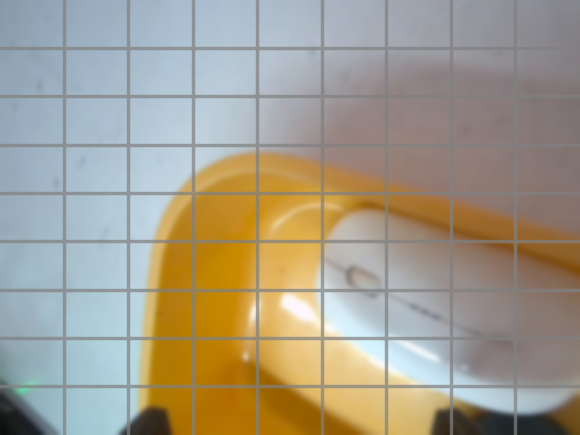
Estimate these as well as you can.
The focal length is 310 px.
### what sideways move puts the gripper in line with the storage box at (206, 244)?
left: 4.9 centimetres

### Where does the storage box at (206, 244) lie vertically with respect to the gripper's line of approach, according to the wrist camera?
up: 2.9 centimetres

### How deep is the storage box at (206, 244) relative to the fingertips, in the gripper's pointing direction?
6.3 centimetres

